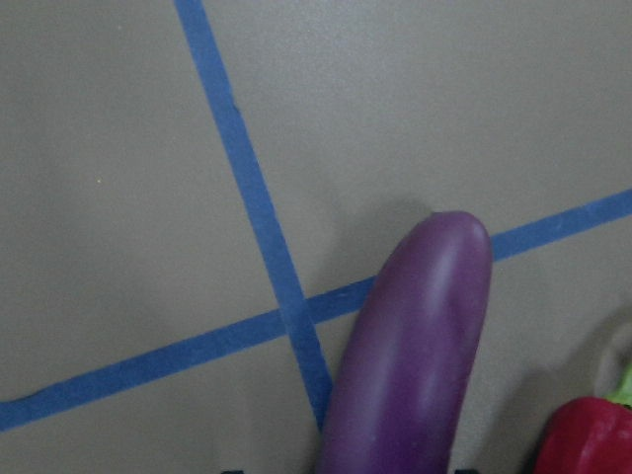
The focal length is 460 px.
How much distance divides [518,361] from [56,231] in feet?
0.576

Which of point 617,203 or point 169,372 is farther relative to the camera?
point 617,203

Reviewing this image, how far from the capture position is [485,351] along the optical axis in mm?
173

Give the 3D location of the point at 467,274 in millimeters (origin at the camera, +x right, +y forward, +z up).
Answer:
(50, 151, -12)

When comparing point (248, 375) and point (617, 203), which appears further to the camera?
point (617, 203)

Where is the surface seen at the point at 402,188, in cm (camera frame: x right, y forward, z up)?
(3.3, 17.5, 1.9)

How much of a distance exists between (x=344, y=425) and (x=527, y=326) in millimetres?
82

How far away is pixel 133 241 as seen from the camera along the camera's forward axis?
0.162 meters

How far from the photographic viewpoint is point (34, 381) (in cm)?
15.5

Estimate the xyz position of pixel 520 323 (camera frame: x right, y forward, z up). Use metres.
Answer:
(0.079, 0.176, -0.032)

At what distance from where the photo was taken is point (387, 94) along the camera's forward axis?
17.7 centimetres

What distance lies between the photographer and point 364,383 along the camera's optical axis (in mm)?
148

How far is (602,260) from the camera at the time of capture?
181 millimetres

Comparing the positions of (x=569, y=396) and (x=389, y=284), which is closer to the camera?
(x=389, y=284)

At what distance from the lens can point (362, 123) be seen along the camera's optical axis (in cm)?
17.5

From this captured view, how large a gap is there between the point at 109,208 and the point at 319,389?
0.099 metres

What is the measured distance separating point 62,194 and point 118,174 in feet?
0.067

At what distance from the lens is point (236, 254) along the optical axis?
0.166m

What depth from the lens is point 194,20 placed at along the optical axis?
0.171m

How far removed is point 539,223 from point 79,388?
7.07 inches

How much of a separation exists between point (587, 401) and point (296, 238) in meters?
0.117
